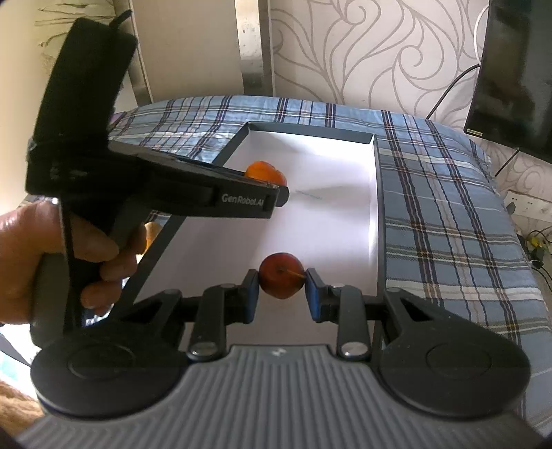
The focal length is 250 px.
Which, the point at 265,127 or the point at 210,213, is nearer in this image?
the point at 210,213

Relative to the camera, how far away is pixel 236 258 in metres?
0.221

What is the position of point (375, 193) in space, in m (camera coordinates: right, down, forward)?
(0.095, -0.019, 0.244)

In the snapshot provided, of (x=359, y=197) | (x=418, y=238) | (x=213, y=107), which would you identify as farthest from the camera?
(x=213, y=107)

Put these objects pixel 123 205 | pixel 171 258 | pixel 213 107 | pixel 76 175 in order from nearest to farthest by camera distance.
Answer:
pixel 76 175
pixel 123 205
pixel 171 258
pixel 213 107

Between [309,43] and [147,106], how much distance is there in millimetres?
384

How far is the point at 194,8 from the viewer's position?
403 mm

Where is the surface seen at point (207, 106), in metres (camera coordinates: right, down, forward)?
(-0.137, -0.200, 0.443)

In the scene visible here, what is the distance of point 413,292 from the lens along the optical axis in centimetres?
18.9

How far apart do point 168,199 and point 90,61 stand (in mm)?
69

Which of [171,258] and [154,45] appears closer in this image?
[171,258]

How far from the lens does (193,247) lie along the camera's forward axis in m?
0.227

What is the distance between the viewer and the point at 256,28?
1.371ft

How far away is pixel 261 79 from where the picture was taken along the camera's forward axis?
0.501 meters

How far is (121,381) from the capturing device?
1.51 inches

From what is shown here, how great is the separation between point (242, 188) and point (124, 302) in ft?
0.404

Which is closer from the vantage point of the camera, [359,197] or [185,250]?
[185,250]

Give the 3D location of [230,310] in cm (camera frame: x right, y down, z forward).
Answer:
(-1.8, 3.6, 8.8)

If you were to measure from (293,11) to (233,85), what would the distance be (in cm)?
22.1

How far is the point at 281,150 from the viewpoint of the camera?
0.336m

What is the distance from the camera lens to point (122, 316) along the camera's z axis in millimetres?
64

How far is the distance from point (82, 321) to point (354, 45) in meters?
0.608

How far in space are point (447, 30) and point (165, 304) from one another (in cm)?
63.6
